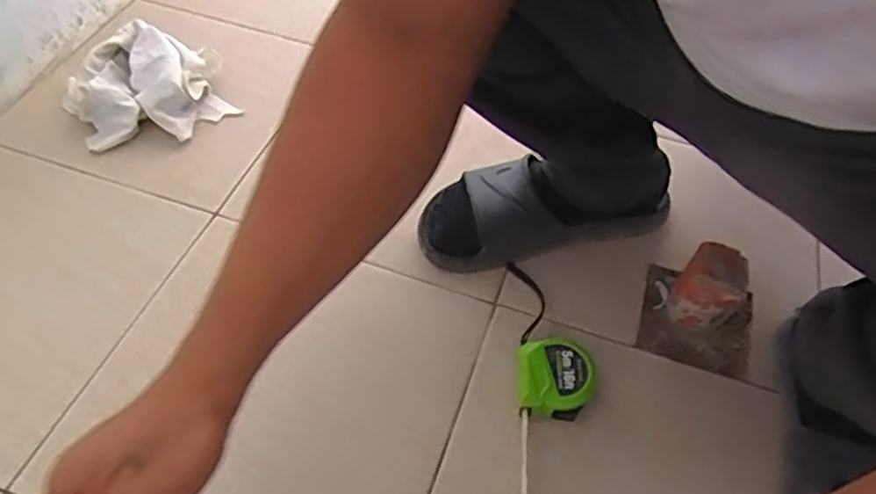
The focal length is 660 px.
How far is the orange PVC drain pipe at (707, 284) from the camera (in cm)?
61.2
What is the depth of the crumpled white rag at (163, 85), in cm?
74.3
